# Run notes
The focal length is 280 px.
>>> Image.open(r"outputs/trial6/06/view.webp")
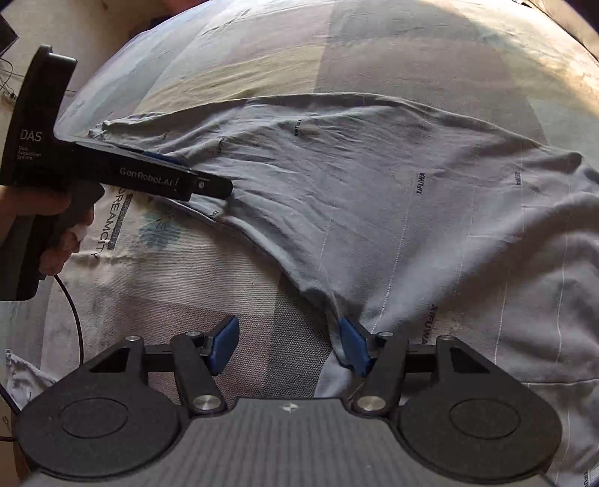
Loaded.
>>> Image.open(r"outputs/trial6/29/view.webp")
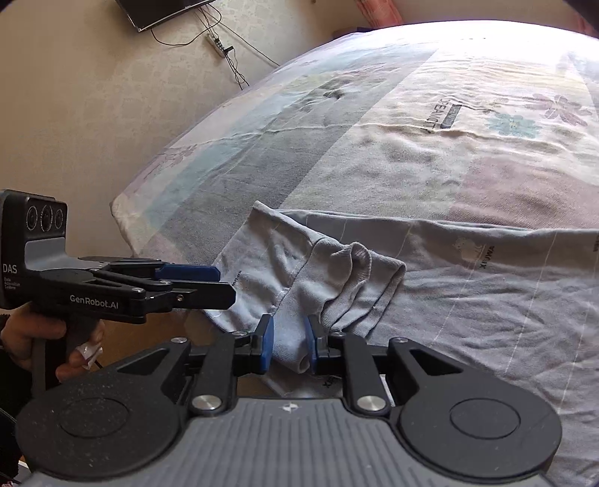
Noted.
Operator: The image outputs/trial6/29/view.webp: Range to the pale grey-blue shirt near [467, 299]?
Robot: approximately 13.9 cm
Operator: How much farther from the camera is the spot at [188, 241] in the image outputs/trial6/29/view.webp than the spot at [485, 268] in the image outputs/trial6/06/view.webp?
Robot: 21.7 cm
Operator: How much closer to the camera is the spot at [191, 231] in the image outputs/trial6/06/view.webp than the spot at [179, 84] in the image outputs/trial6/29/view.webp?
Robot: 112.7 cm
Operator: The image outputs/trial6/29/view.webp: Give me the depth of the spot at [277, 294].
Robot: approximately 19.7 cm
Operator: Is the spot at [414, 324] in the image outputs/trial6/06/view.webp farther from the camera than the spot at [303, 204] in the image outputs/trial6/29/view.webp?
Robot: no
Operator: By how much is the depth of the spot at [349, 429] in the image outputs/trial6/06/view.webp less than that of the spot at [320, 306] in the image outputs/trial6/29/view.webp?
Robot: 12.5 cm
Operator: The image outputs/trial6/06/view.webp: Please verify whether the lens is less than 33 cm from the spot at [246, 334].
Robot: yes
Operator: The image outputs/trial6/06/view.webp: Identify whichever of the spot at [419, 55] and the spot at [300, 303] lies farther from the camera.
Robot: the spot at [419, 55]
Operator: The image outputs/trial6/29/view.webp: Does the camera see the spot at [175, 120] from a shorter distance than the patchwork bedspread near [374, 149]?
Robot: no
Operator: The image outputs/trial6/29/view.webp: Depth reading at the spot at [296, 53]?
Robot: approximately 181.3 cm
